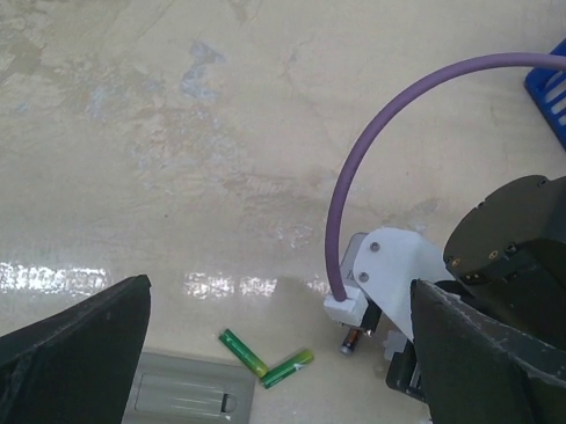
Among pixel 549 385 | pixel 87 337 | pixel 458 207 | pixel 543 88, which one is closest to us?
pixel 549 385

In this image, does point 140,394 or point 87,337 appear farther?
point 140,394

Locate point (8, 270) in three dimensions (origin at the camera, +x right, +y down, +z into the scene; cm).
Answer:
(-18.9, 4.1, 31.8)

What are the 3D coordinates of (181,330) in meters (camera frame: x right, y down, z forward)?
(-0.074, 0.087, 0.334)

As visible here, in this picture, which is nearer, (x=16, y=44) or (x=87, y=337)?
(x=87, y=337)

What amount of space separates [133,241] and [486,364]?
0.299 m

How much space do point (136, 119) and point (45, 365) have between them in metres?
0.309

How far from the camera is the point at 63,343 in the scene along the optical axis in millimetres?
95

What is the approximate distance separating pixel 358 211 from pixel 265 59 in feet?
0.538

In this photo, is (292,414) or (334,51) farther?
(334,51)

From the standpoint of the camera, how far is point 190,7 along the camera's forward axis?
414 millimetres

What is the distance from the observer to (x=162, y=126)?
0.375m

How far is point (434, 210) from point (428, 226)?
0.018 m

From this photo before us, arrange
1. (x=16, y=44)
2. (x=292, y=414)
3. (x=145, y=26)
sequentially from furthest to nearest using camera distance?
(x=145, y=26) → (x=16, y=44) → (x=292, y=414)

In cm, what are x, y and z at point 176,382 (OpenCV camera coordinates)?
(-7.1, 11.4, 30.3)

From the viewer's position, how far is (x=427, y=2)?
1.611 feet

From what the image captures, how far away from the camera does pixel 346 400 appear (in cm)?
34.9

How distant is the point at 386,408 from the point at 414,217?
0.167 meters

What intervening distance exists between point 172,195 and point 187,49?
5.34 inches

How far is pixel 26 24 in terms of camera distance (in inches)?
14.58

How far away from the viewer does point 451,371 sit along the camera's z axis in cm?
10.6

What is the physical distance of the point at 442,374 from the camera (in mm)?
112

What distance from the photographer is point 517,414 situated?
7.4cm
